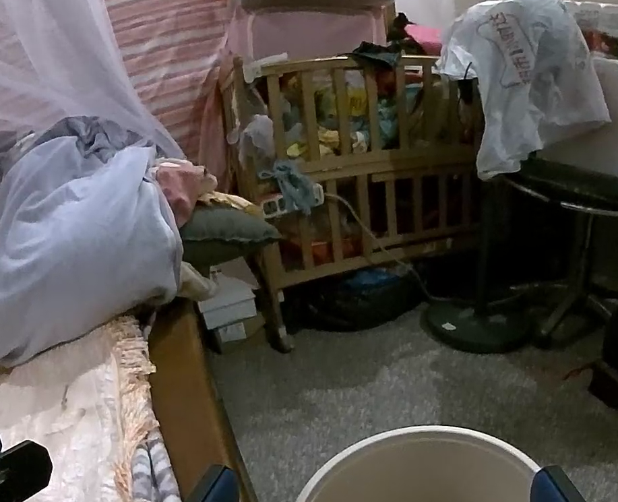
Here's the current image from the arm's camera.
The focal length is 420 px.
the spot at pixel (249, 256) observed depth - 138 centimetres
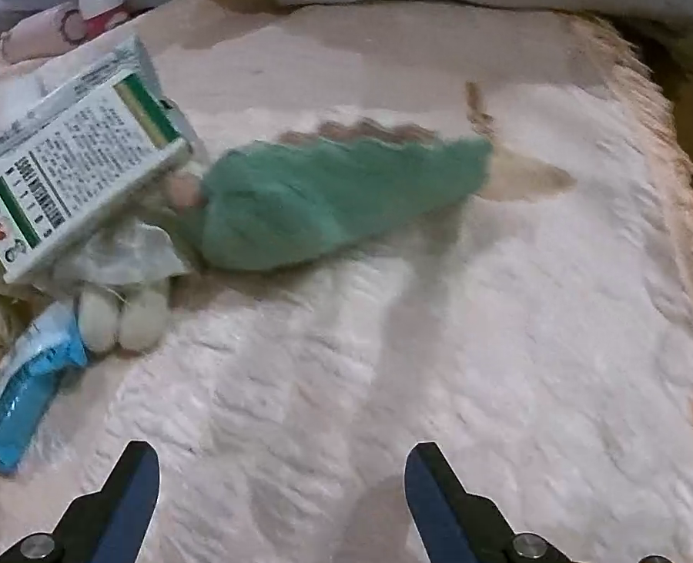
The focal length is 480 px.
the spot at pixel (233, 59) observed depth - 33 centimetres
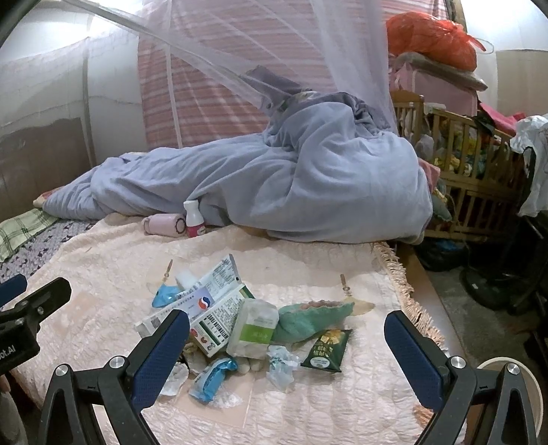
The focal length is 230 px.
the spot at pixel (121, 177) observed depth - 70 centimetres
